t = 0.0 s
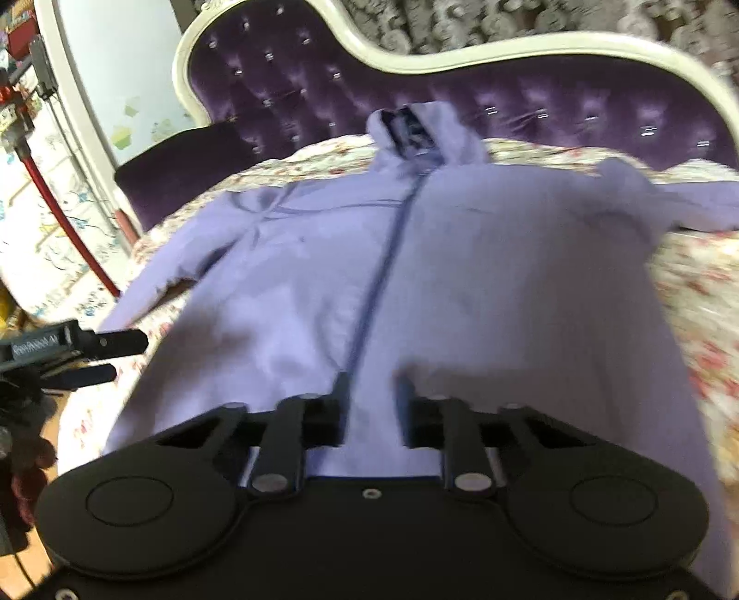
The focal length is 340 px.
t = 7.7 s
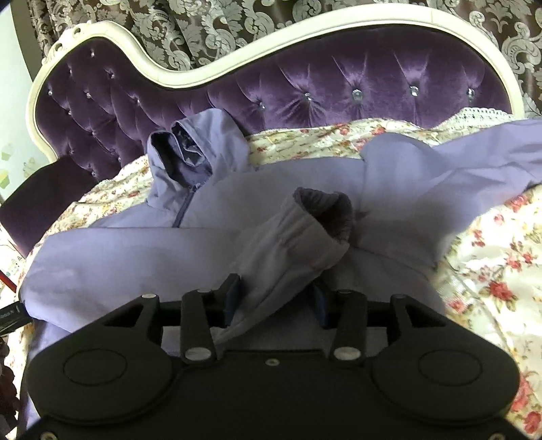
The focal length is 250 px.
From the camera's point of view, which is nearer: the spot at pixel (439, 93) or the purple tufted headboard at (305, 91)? The spot at pixel (439, 93).
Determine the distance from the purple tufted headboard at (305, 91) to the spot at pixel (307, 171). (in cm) Approximately 19.8 centimeters.
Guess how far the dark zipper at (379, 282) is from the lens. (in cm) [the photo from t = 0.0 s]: Approximately 25.1 centimeters.
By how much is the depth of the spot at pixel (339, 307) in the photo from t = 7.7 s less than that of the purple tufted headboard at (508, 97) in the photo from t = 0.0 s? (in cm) 36.7 centimeters.
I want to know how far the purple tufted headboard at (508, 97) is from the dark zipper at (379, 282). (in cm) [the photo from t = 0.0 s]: Approximately 43.5 centimeters.
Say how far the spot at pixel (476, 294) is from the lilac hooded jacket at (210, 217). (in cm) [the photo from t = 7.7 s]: Approximately 24.4 centimeters.
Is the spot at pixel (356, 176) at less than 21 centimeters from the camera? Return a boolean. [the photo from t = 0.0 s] False
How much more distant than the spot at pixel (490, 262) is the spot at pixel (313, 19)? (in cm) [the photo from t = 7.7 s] Approximately 18.4 centimeters.
